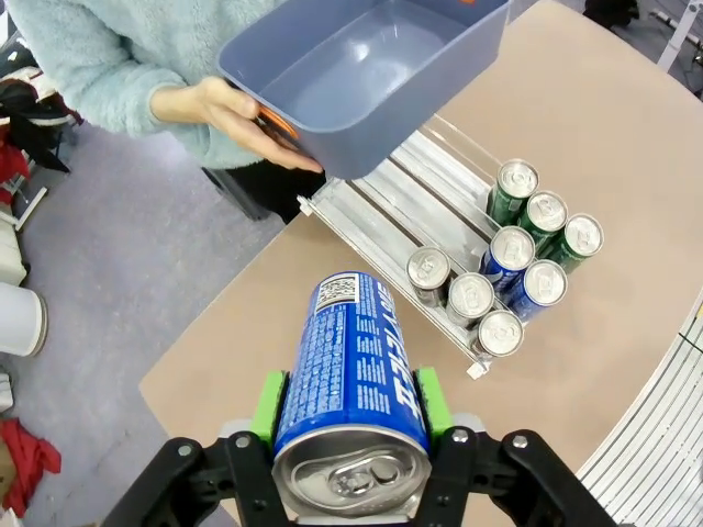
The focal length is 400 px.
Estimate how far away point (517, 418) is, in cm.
49.6
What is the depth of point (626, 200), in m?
0.537
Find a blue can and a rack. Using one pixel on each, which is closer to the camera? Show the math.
Blue can: pixel (509, 255), depth ≈ 41.9 cm
Rack: pixel (425, 197), depth ≈ 60.1 cm
Depths: 41.9 < 60.1
Closer to the camera: blue can
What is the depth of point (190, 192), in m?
1.777
